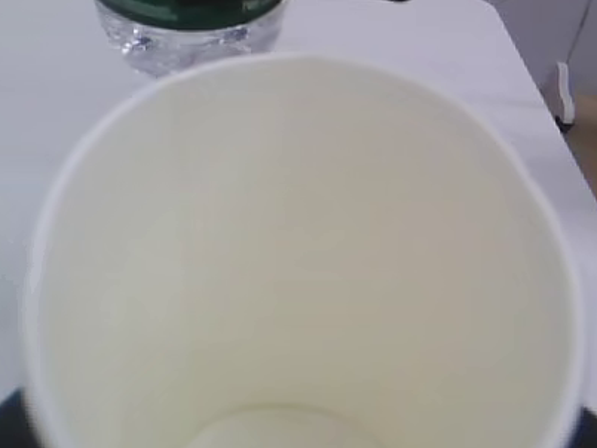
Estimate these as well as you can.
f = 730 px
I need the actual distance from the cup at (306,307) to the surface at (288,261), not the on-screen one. ~0.012 meters
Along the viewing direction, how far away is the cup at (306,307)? ~0.136 meters
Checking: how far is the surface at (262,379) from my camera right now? ~0.149 meters
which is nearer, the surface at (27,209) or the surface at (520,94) the surface at (27,209)
